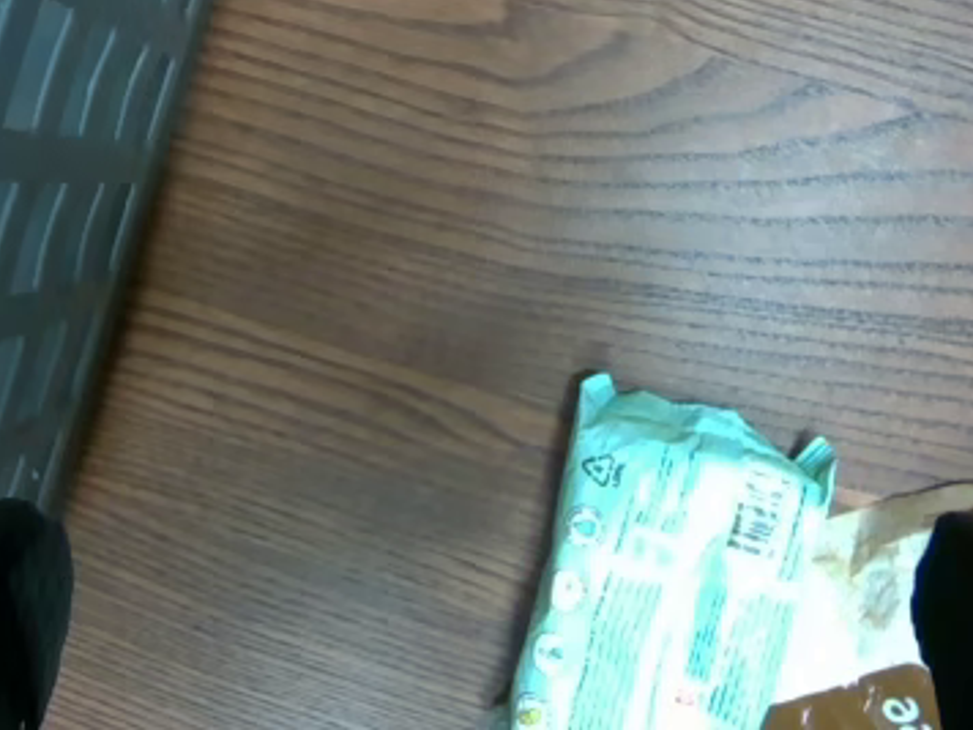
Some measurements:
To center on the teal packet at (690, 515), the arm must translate right.
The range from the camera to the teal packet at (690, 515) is 0.26 meters.
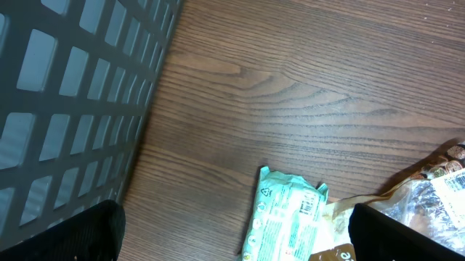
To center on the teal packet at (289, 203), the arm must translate right.
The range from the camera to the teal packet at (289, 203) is 0.26 meters.
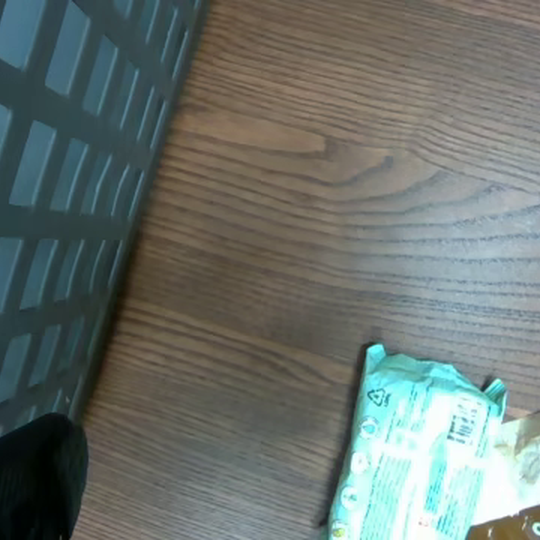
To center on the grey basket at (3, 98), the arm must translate left.
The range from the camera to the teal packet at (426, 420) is 0.26 meters.
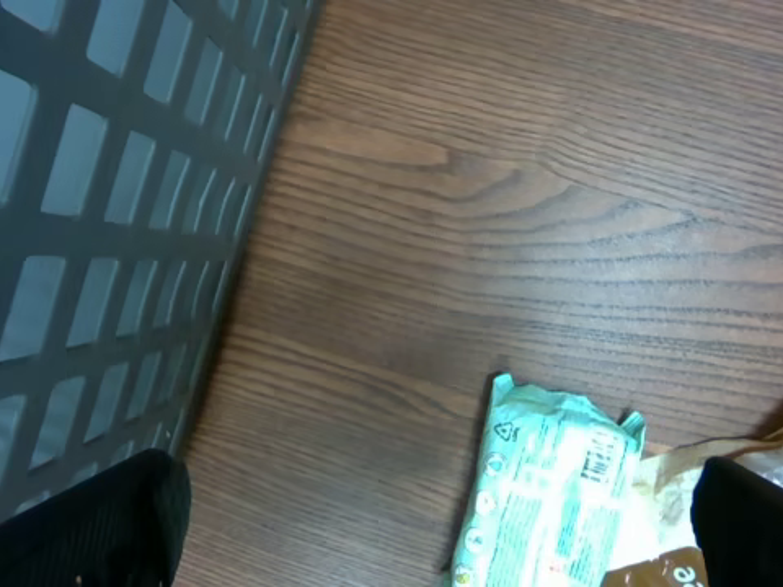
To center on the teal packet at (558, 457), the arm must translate right.
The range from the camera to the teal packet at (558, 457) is 0.26 meters.
